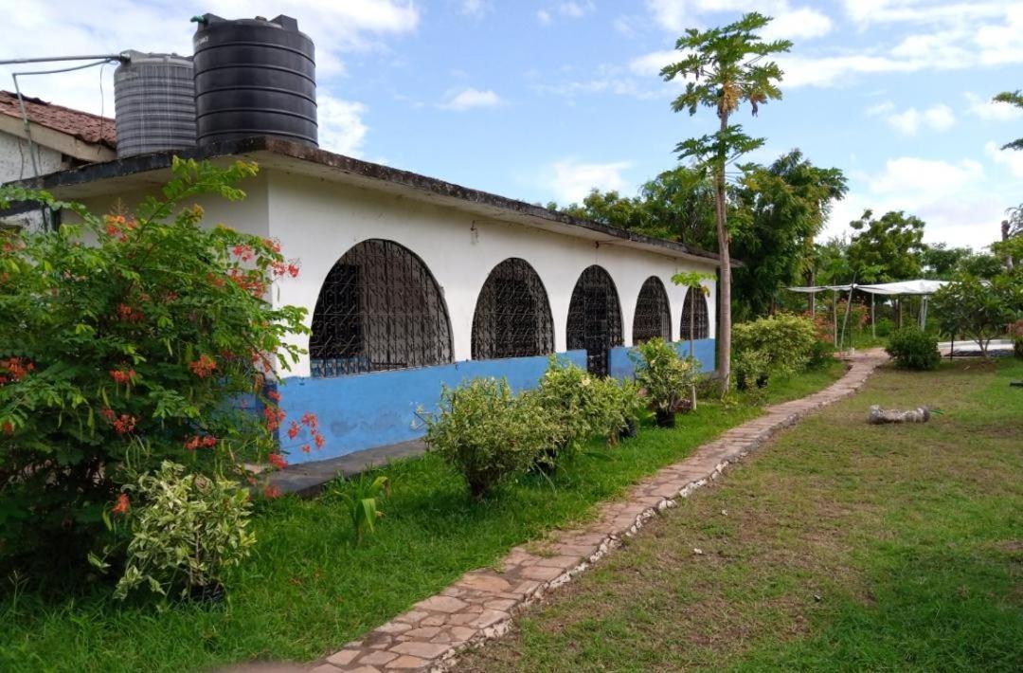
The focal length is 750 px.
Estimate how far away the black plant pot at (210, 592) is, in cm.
346.7
